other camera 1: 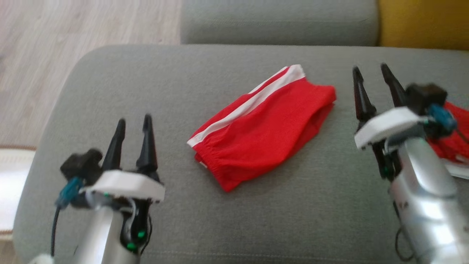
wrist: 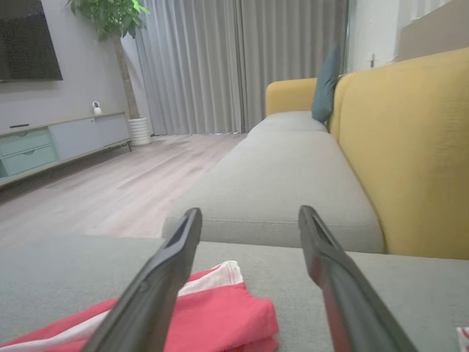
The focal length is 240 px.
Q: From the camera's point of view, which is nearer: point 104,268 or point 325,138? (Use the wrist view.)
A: Point 104,268.
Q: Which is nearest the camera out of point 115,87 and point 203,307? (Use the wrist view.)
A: Point 203,307.
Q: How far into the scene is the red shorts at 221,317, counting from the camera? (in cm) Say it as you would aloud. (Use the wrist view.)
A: Twenty-five centimetres.
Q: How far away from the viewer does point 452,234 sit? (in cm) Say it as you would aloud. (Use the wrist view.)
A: Forty centimetres.
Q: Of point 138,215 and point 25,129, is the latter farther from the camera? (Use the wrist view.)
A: Yes.
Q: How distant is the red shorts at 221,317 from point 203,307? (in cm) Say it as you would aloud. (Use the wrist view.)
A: Three centimetres.
